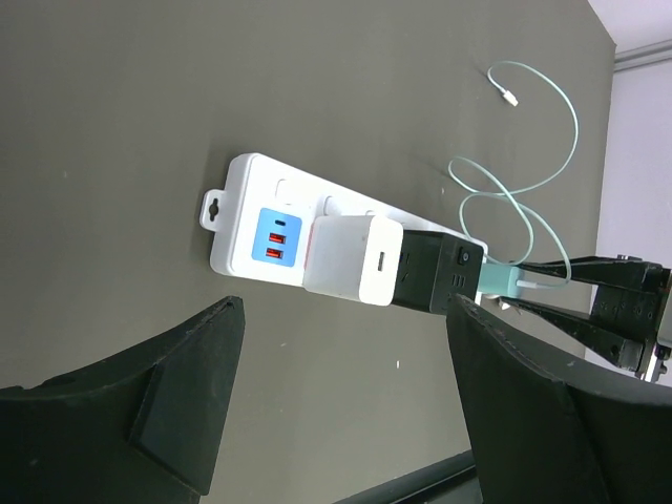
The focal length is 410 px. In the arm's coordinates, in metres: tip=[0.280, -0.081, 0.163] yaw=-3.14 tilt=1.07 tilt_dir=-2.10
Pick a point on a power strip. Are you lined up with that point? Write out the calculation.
Power strip: pixel (265, 212)
Going straight down, the gripper lands at: (187, 281)
Gap right in the picture ≈ 0.037 m
Gap up in the picture ≈ 0.043 m
Picture right, in the arm's axes = (cos(yaw), sin(yaw)) = (cos(-3.14), sin(-3.14)) = (-1.000, -0.002)
Picture up, in the arm's axes = (-sin(yaw), cos(yaw)) = (0.002, -1.000)
Move = gap right × picture right + gap up × picture up = 0.037 × (-1.000, -0.002) + 0.043 × (0.002, -1.000) = (-0.037, -0.043) m
New position = tip + move = (0.280, -0.081) + (-0.037, -0.043) = (0.243, -0.124) m
Length of the move = √((-0.037)² + (-0.043)²) = 0.057 m
Lined up (within 0.02 m)? 0.057 ≥ 0.02, so no
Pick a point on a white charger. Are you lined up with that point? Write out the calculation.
White charger: pixel (353, 251)
Going straight down, the gripper lands at: (187, 281)
Gap right in the picture ≈ 0.074 m
Gap up in the picture ≈ 0.019 m
Picture right, in the arm's axes = (cos(yaw), sin(yaw)) = (cos(-3.14), sin(-3.14)) = (-1.000, -0.002)
Picture up, in the arm's axes = (-sin(yaw), cos(yaw)) = (0.002, -1.000)
Move = gap right × picture right + gap up × picture up = 0.074 × (-1.000, -0.002) + 0.019 × (0.002, -1.000) = (-0.074, -0.019) m
New position = tip + move = (0.280, -0.081) + (-0.074, -0.019) = (0.206, -0.100) m
Length of the move = √((-0.074)² + (-0.019)²) = 0.076 m
Lined up (within 0.02 m)? 0.076 ≥ 0.02, so no
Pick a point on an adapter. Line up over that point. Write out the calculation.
Adapter: pixel (439, 263)
Going straight down, the gripper lands at: (187, 281)
Gap right in the picture ≈ 0.145 m
Gap up in the picture ≈ 0.010 m
Picture right, in the arm's axes = (cos(yaw), sin(yaw)) = (cos(-3.14), sin(-3.14)) = (-1.000, -0.002)
Picture up, in the arm's axes = (-sin(yaw), cos(yaw)) = (0.002, -1.000)
Move = gap right × picture right + gap up × picture up = 0.145 × (-1.000, -0.002) + 0.010 × (0.002, -1.000) = (-0.145, -0.010) m
New position = tip + move = (0.280, -0.081) + (-0.145, -0.010) = (0.135, -0.091) m
Length of the move = √((-0.145)² + (-0.010)²) = 0.145 m
Lined up to begin with (within 0.02 m)? 0.145 ≥ 0.02, so no
